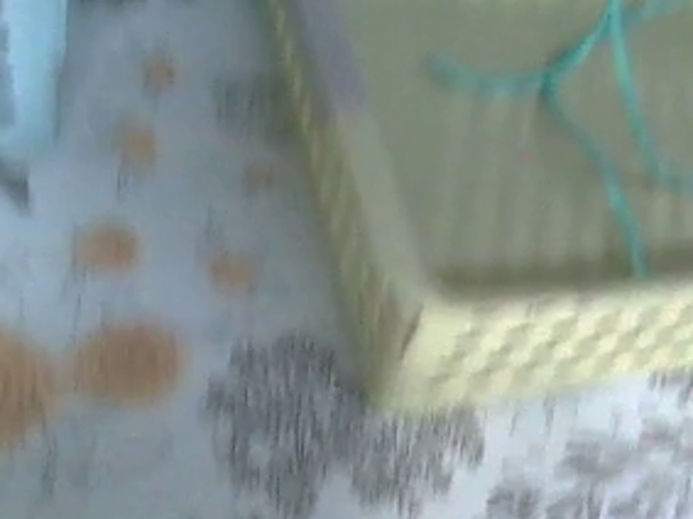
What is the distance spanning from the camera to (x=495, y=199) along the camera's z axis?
1.152ft

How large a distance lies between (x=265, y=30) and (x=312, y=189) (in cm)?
8.0

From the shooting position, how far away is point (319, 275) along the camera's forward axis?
1.054ft

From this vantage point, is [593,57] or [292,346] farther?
[593,57]

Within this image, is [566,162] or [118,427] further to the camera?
[566,162]

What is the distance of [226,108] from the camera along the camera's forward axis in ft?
1.156

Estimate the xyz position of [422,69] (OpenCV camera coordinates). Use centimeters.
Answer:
(3.1, -7.5, 38.0)

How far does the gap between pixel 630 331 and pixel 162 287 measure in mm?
144

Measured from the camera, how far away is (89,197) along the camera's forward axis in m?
0.320

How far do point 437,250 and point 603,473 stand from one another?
0.095 m

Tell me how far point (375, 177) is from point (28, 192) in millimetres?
128

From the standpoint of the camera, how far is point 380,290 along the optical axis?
0.260 metres

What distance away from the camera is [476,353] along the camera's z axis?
261 mm

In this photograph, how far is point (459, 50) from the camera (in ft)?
1.286

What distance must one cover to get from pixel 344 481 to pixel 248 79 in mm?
157

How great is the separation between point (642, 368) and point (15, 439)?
0.194 metres

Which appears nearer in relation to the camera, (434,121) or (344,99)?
(344,99)

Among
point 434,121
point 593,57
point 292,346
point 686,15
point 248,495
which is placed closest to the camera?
point 248,495

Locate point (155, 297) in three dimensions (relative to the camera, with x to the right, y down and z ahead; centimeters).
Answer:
(-5.6, 1.2, 30.5)

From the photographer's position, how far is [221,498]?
0.274 m

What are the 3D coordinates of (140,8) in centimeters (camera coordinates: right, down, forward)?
(-7.3, -9.2, 37.0)

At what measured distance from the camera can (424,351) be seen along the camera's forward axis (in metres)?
0.252

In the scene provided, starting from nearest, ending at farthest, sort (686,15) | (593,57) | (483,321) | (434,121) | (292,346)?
(483,321), (292,346), (434,121), (593,57), (686,15)
